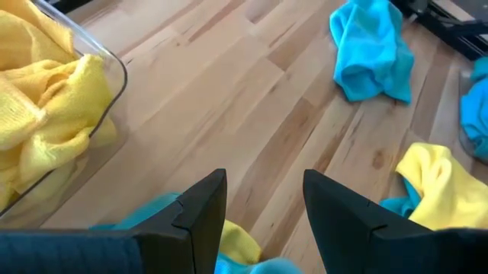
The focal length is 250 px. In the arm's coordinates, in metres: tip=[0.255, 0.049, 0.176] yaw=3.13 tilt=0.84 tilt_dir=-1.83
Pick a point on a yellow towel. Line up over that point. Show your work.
Yellow towel: at (239, 246)
Spot straight below the gripper: (211, 229)
Offset right in the picture ≈ 0.030 m
Offset up in the picture ≈ -0.019 m
Picture right, in the arm's axes = (cos(yaw), sin(yaw)) = (cos(3.13), sin(3.13)) = (-1.000, 0.012)
Picture up, in the arm's axes = (-sin(yaw), cos(yaw)) = (-0.012, -1.000)
Move = offset right * picture right + offset up * picture up = 0.030 * (-1.000, 0.012) + (-0.019) * (-0.012, -1.000) = (-0.030, 0.019) m
New position = tip + move = (0.255, 0.049) + (-0.030, 0.019) = (0.225, 0.068) m
Distance to move = sqrt((-0.030)^2 + 0.019^2) = 0.036 m
Lined up to begin with (within 0.02 m)? 0.036 >= 0.02, so no
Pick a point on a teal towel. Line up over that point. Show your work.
Teal towel: at (402, 205)
Spot straight below the gripper: (211, 229)
Offset right in the picture ≈ 0.264 m
Offset up in the picture ≈ 0.036 m
Picture right, in the arm's axes = (cos(yaw), sin(yaw)) = (cos(3.13), sin(3.13)) = (-1.000, 0.012)
Picture up, in the arm's axes = (-sin(yaw), cos(yaw)) = (-0.012, -1.000)
Move = offset right * picture right + offset up * picture up = 0.264 * (-1.000, 0.012) + 0.036 * (-0.012, -1.000) = (-0.264, -0.033) m
New position = tip + move = (0.255, 0.049) + (-0.264, -0.033) = (-0.009, 0.016) m
Distance to move = sqrt((-0.264)^2 + (-0.033)^2) = 0.266 m
Lined up to begin with (within 0.02 m)? 0.266 >= 0.02, so no
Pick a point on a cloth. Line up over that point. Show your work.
Cloth: at (375, 56)
Spot straight below the gripper: (211, 229)
Offset right in the picture ≈ 0.257 m
Offset up in the picture ≈ 0.278 m
Picture right, in the arm's axes = (cos(yaw), sin(yaw)) = (cos(3.13), sin(3.13)) = (-1.000, 0.012)
Picture up, in the arm's axes = (-sin(yaw), cos(yaw)) = (-0.012, -1.000)
Move = offset right * picture right + offset up * picture up = 0.257 * (-1.000, 0.012) + 0.278 * (-0.012, -1.000) = (-0.260, -0.275) m
New position = tip + move = (0.255, 0.049) + (-0.260, -0.275) = (-0.005, -0.226) m
Distance to move = sqrt((-0.260)^2 + (-0.275)^2) = 0.378 m
Lined up to begin with (within 0.02 m)? 0.378 >= 0.02, so no
